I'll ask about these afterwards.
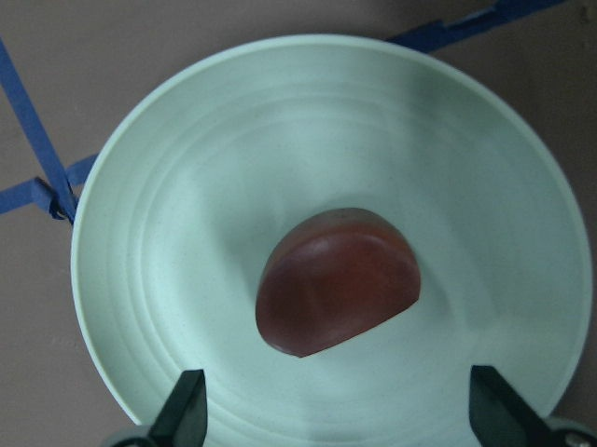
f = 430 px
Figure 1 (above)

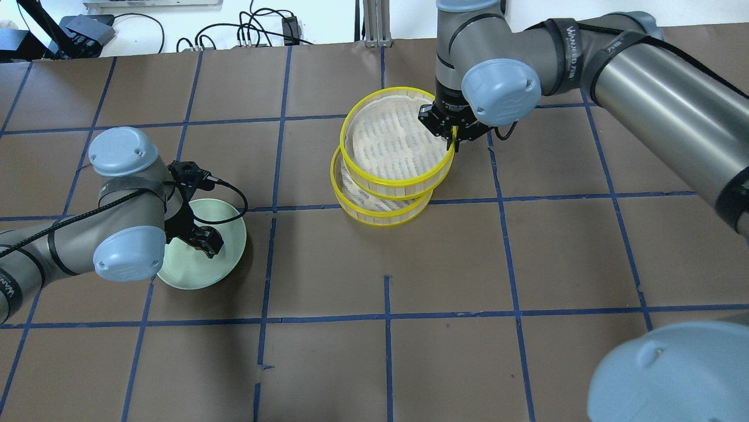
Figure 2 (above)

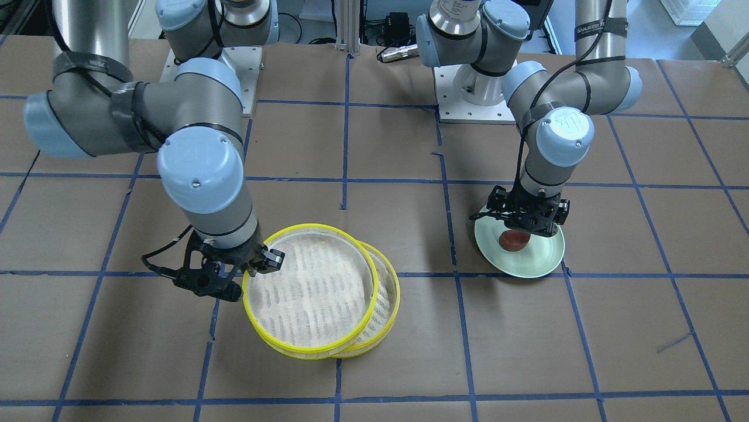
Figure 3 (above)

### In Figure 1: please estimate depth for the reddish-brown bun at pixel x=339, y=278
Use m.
0.148 m

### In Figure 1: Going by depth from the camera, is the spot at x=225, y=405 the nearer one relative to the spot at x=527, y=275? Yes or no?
No

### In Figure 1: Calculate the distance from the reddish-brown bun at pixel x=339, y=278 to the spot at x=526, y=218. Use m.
0.075 m

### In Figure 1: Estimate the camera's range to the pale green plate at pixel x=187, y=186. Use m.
0.183 m

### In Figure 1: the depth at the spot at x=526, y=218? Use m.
0.161 m

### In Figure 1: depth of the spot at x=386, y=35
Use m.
0.164 m

